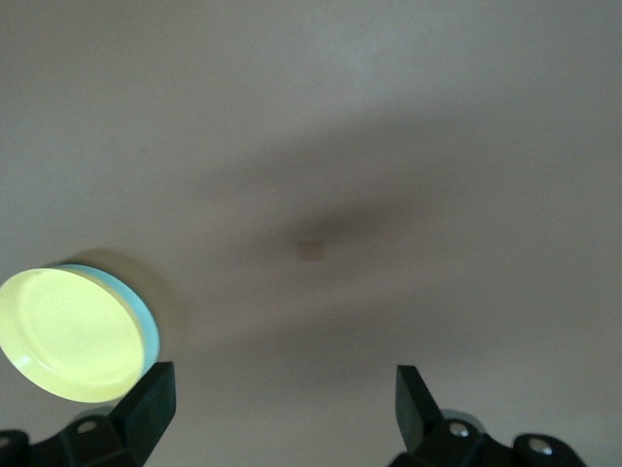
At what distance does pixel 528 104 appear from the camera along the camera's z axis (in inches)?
13.15

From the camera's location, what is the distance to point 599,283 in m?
0.383

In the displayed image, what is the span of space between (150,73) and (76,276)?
228 mm

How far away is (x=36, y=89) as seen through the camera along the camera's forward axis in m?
0.380

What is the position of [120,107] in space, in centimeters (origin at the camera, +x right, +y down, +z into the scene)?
(-19.4, -12.8, 37.6)

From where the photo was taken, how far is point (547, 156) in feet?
1.137

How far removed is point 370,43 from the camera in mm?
332

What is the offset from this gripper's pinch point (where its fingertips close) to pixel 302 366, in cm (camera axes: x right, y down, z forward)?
(-0.2, 10.1, 29.6)

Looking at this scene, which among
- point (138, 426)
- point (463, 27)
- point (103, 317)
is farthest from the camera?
point (103, 317)

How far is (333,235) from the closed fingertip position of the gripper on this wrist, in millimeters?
243

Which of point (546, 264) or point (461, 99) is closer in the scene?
point (461, 99)

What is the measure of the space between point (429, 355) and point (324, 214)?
20.7cm

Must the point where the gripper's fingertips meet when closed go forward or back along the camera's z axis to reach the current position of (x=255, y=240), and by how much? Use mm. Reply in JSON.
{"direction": "forward", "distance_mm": 246}

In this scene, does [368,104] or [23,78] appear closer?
[368,104]

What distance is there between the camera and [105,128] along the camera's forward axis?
38.6 centimetres

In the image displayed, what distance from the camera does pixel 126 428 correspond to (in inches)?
4.46

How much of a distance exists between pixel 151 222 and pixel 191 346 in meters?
0.165

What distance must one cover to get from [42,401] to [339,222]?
1.639 ft

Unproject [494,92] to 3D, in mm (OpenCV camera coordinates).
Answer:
(162, -127, 334)

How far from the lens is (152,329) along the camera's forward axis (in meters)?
0.457

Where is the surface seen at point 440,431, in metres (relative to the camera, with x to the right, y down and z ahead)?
(0.035, 0.054, 0.103)

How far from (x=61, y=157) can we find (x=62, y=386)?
0.923ft

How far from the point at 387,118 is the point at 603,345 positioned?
34.2 centimetres

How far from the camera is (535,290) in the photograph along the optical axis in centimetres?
39.3

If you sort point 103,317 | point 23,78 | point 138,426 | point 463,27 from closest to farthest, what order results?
point 138,426 < point 463,27 < point 23,78 < point 103,317

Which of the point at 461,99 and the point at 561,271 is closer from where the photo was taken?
the point at 461,99

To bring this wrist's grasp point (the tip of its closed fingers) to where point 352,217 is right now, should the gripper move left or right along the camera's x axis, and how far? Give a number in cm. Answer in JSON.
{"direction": "right", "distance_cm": 5.1}
